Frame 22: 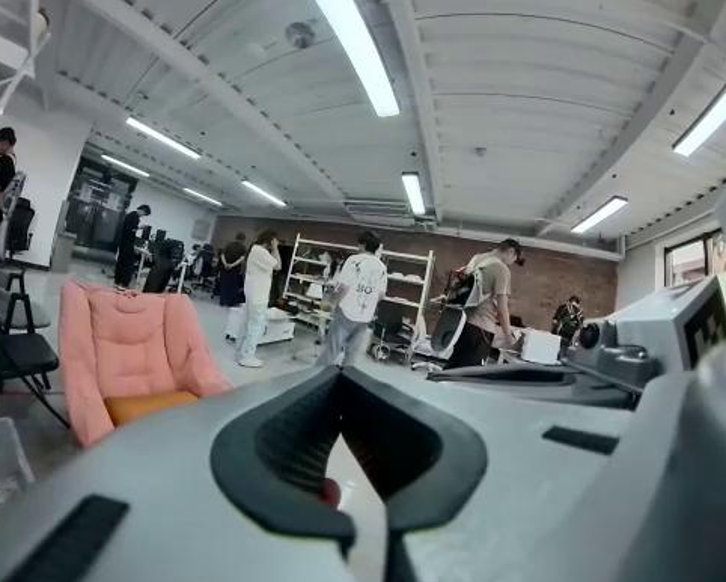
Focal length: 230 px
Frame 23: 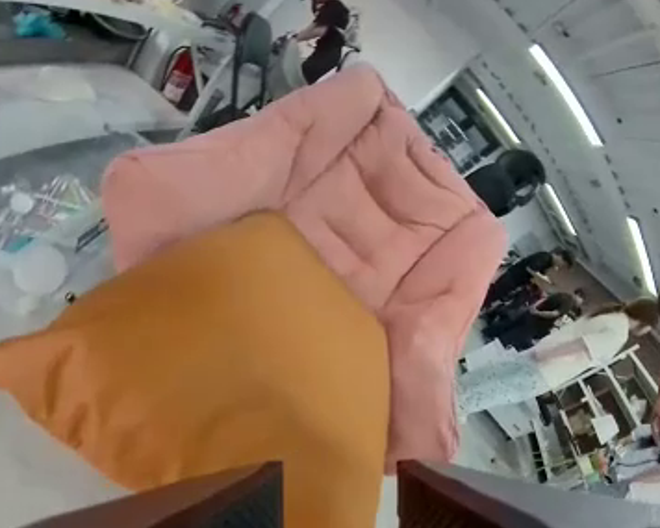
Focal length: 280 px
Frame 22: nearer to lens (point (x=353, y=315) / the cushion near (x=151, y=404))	the cushion near (x=151, y=404)
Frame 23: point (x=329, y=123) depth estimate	0.63 m
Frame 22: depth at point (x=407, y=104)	1.75 m
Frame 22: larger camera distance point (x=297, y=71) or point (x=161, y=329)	point (x=297, y=71)
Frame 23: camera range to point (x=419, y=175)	0.72 m
